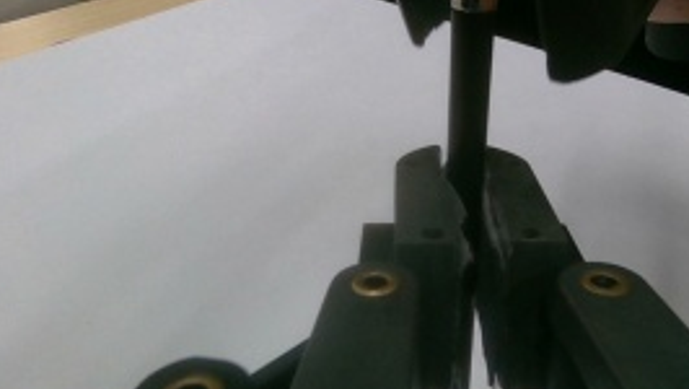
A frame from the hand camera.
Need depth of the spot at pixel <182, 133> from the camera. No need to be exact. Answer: 0.35 m
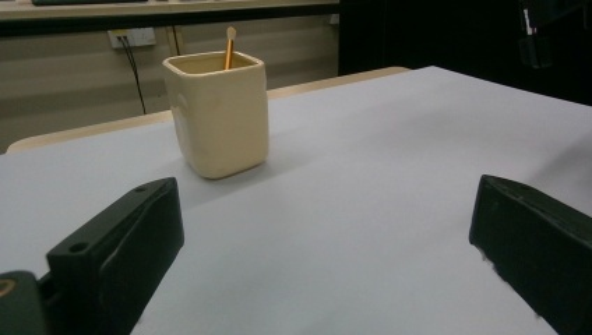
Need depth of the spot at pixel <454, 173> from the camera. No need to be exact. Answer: 0.33 m
